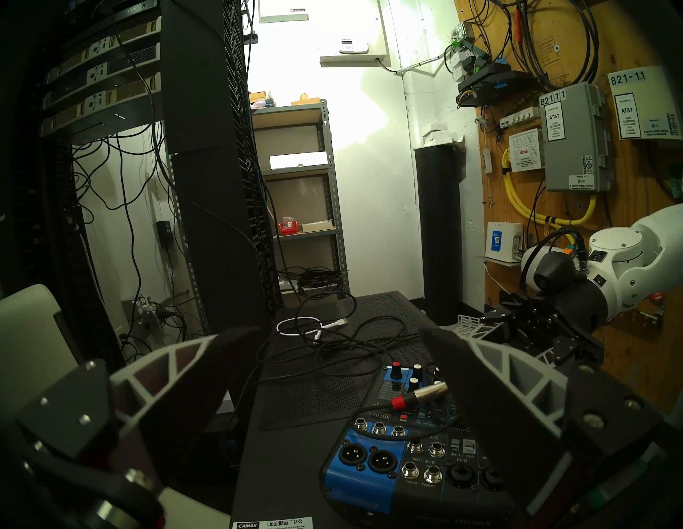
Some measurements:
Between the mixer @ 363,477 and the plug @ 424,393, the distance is 10 centimetres.
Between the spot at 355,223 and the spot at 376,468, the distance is 176 centimetres.
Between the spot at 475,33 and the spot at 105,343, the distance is 225 centimetres.
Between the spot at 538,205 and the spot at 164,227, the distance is 216 centimetres.
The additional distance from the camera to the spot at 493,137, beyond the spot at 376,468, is 109 centimetres.
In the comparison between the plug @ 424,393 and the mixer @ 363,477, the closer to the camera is the mixer.
